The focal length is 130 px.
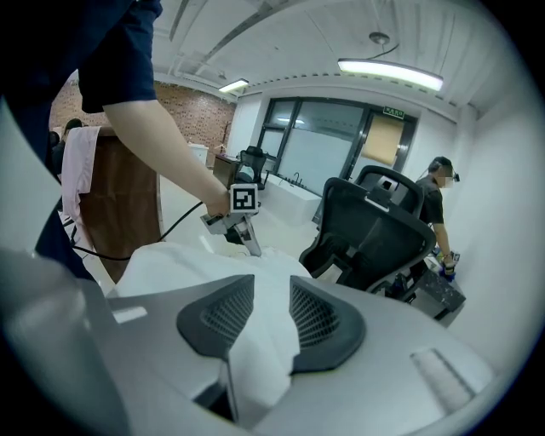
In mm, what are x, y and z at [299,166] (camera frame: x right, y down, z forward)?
(605, -1075, 2851)

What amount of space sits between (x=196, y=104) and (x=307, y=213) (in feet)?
13.79

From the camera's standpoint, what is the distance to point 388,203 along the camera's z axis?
34.0 centimetres

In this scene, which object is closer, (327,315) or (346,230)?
(327,315)

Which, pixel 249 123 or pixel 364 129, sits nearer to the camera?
pixel 364 129

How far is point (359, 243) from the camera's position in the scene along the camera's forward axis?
519 millimetres

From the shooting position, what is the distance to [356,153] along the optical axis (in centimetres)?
206.5

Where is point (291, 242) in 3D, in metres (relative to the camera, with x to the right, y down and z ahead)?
(0.280, 0.452, 1.911)

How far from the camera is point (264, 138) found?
340.2 cm

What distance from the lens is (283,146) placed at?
300.9cm

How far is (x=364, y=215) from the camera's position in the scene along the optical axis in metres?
0.46

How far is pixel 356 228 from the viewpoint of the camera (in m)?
0.51

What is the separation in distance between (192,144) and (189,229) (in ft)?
9.97

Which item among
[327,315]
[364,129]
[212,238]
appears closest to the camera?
[327,315]

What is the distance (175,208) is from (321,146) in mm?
2960

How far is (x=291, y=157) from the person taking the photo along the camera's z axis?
9.652 ft

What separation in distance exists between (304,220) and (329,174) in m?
1.07
